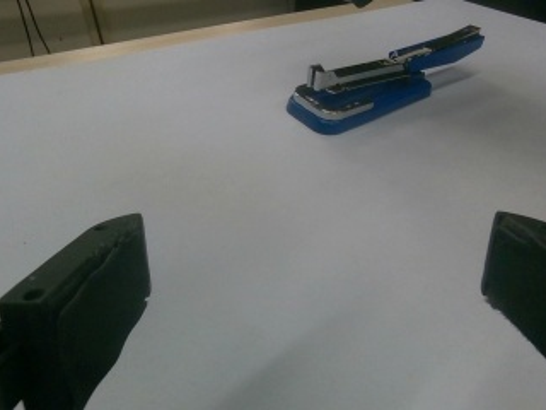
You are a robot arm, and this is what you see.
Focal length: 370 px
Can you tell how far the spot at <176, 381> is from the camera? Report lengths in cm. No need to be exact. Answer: It's 14 cm away.
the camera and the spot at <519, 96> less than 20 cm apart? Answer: nope
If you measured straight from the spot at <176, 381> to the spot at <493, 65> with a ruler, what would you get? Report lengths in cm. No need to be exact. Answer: Around 44 cm, point to point.
